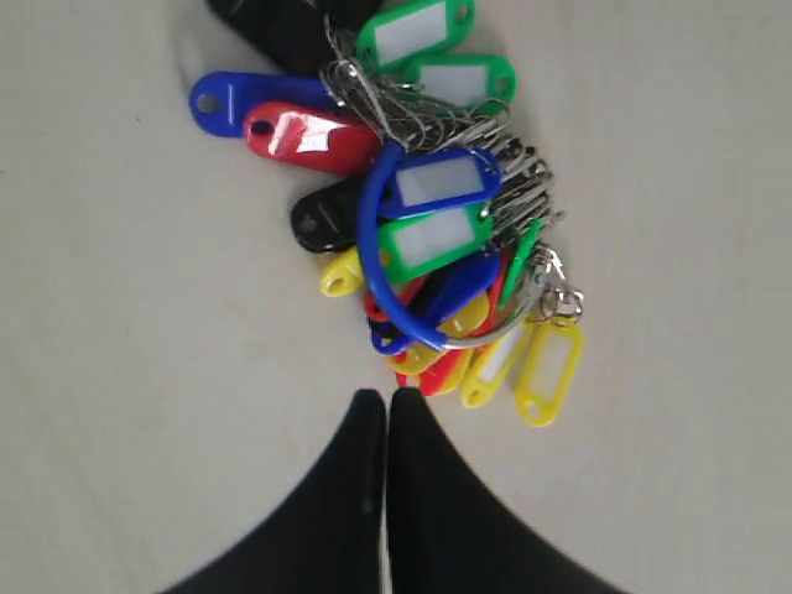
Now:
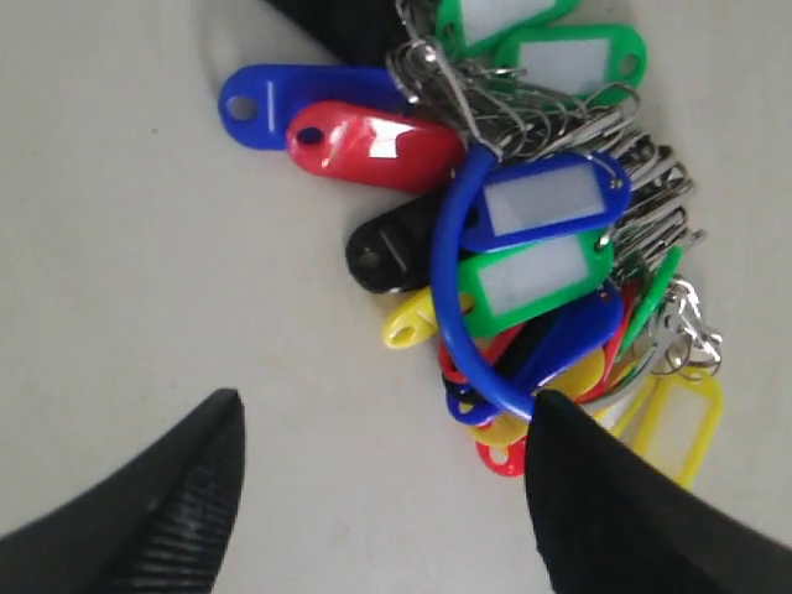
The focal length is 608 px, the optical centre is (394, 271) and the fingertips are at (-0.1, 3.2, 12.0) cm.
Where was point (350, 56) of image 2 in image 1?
[292, 69]
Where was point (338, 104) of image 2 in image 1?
[283, 104]
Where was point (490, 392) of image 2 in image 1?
[405, 327]
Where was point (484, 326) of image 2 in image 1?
[399, 275]
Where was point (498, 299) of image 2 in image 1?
[409, 255]
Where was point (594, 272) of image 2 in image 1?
[478, 236]
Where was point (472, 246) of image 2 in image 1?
[387, 214]
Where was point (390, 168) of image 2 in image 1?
[324, 155]
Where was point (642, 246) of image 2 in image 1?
[516, 221]
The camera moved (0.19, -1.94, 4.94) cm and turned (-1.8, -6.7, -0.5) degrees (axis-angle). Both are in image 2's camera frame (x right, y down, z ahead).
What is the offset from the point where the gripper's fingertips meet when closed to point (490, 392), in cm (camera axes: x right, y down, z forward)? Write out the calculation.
Same point in image 1: (405, 327)
Lens distortion: small
Without the rotation = (405, 327) rotated by (1.8, 6.7, 0.5) degrees = (476, 309)
Disparity in y = 309 - 392 = -83 px
Pixels from centre = 309 - 271 = 38 px
Depth = (focal length × move down - pixels from centre × move ahead) / disparity = (608 × (-1.94) - 38 × 4.94) / (-83) = (-1179.52 - 187.72) / (-83) = -1367.24 / (-83) = 16.5 cm
Right of the camera = (x - centre x) × depth / focal length = (490 - 394) × 16.5 / 608 = 2.6 cm
Down from the camera = (y - centre y) × depth / focal length = (392 - 271) × 16.5 / 608 = 3.3 cm
Offset = (right, down, depth) - fingertips = (2.6, 3.3, 16.5) - (-0.1, 3.2, 12.0) = (2.7, 0.1, 4.5) cm
If I closed now, would that point be between the fingertips? no
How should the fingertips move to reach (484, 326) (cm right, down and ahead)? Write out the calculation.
Same point in image 1: (399, 275)
Lens distortion: small
Without the rotation = (399, 275) rotated by (1.8, 6.7, 0.5) degrees = (471, 256)
Disparity in y = 256 - 326 = -70 px
Pixels from centre = 256 - 271 = -15 px
Depth = (focal length × move down - pixels from centre × move ahead) / disparity = (608 × (-1.94) - (-15) × 4.94) / (-70) = (-1179.52 - (-74.1)) / (-70) = -1105.42 / (-70) = 15.8 cm
Right of the camera = (x - centre x) × depth / focal length = (484 - 394) × 15.8 / 608 = 2.3 cm
Down from the camera = (y - centre y) × depth / focal length = (326 - 271) × 15.8 / 608 = 1.4 cm
Offset = (right, down, depth) - fingertips = (2.3, 1.4, 15.8) - (-0.1, 3.2, 12.0) = (2.4, -1.8, 3.8) cm
If I closed now, would that point be between the fingertips? no
